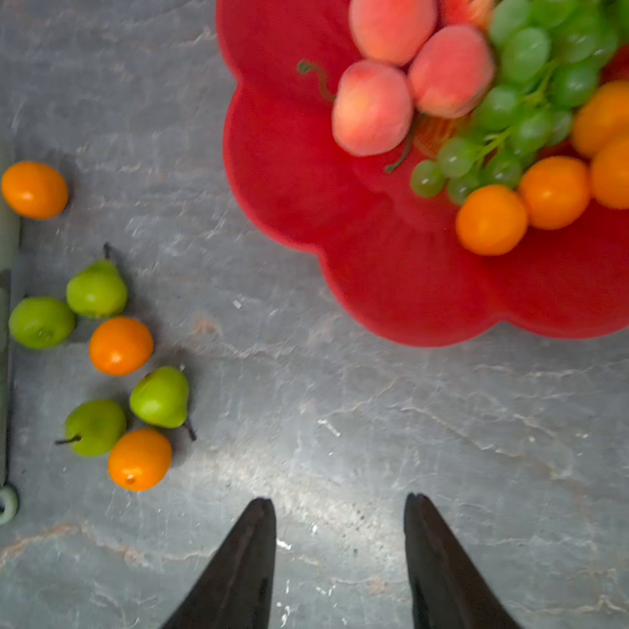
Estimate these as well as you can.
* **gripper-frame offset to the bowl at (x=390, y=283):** Right by 2.4 centimeters; up by 2.2 centimeters; forward by 10.1 centimeters.
